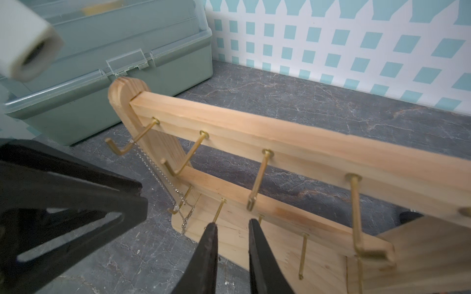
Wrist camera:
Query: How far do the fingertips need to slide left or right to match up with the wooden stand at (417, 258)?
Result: Approximately 0.117 meters right.
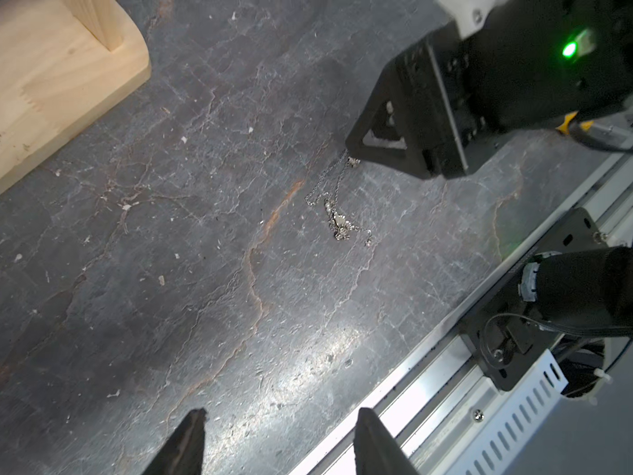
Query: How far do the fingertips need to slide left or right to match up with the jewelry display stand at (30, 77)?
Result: Approximately 0.164 meters left.
